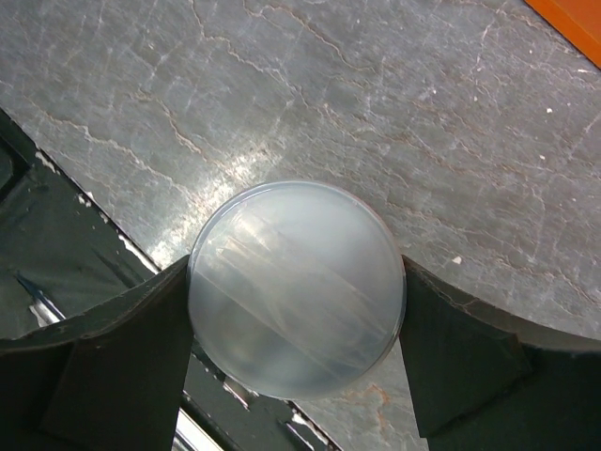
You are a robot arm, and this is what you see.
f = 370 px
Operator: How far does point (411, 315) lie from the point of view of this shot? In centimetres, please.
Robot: Estimated at 12.4 centimeters.
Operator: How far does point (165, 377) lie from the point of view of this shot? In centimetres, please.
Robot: Estimated at 11.0 centimeters.
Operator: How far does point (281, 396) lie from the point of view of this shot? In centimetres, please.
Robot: Estimated at 12.3 centimeters.
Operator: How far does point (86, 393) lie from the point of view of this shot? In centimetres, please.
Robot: Estimated at 6.9 centimeters.
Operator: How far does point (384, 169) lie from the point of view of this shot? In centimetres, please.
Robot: Estimated at 20.6 centimeters.
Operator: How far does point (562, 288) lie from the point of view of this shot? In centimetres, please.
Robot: Estimated at 20.3 centimeters.
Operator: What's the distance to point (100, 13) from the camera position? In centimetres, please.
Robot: Looks like 21.0 centimeters.
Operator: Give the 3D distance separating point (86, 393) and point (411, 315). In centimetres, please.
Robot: Estimated: 9.6 centimeters.
